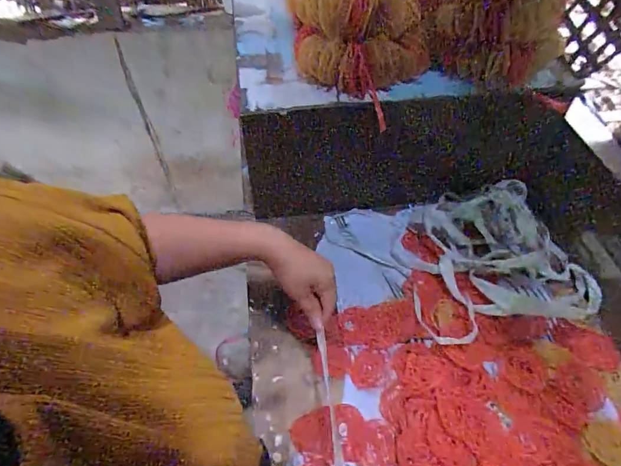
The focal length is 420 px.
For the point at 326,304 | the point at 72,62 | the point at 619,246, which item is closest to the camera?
the point at 326,304

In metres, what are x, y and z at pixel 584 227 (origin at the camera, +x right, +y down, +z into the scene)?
(0.453, -0.008, 0.676)

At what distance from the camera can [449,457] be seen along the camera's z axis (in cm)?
51.6

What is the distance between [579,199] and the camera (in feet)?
2.215

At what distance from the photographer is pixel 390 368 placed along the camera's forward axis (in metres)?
0.594

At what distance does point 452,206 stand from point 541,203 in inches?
5.93

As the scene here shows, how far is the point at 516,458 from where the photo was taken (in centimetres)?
52.5

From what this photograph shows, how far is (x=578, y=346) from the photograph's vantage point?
61.3 cm

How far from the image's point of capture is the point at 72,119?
1353mm

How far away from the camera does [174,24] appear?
3.884ft

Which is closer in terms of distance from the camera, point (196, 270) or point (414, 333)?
point (196, 270)

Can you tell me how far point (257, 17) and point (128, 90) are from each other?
28.49 inches

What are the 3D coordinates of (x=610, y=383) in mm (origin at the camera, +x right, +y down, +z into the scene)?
(423, 212, 583)

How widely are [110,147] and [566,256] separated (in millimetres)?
1361

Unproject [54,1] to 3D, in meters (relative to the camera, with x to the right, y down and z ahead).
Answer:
(-0.681, -0.618, 1.106)

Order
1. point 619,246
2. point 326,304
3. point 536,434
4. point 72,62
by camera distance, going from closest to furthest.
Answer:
point 326,304 → point 536,434 → point 619,246 → point 72,62

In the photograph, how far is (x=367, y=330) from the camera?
25.01 inches

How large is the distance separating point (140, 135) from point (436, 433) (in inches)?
49.95

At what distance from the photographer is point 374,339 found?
24.61 inches

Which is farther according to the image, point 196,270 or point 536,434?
point 536,434

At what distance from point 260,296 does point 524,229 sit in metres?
0.470

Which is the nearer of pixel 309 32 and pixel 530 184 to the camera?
pixel 309 32

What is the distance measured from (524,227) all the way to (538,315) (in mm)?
164
